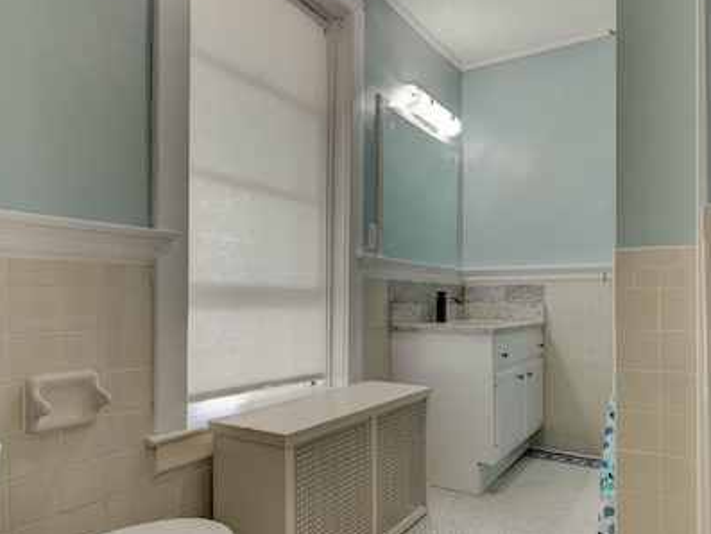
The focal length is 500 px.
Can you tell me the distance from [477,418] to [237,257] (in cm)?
135

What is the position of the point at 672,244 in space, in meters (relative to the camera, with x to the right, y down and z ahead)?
(0.86, -0.06, 1.30)

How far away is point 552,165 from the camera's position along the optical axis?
3171 mm

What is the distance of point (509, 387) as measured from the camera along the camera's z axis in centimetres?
249

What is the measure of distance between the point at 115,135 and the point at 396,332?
1.63 metres

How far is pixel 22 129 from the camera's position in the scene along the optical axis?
1259 millimetres

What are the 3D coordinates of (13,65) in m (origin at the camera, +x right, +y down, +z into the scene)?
(-0.80, -0.47, 1.25)

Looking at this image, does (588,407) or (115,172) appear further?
(588,407)

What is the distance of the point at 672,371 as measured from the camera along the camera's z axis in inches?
49.4

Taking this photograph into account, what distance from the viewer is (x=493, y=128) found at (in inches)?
134

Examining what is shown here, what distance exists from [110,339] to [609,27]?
3168 mm

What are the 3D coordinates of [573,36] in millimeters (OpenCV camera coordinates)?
(1367, -1420, 3108)

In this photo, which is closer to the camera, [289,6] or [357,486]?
[357,486]

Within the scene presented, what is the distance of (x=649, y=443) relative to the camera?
1276mm

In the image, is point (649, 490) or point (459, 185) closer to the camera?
point (649, 490)

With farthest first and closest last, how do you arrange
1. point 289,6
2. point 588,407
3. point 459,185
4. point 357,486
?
point 459,185 → point 588,407 → point 289,6 → point 357,486

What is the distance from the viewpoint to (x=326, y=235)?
92.4 inches

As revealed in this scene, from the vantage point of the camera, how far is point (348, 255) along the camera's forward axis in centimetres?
230

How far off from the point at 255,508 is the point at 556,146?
2.77 meters

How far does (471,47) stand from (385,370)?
2173mm

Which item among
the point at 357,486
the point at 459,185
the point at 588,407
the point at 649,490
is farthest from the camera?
the point at 459,185

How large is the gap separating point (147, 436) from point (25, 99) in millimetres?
932

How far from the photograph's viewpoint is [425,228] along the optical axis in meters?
3.02
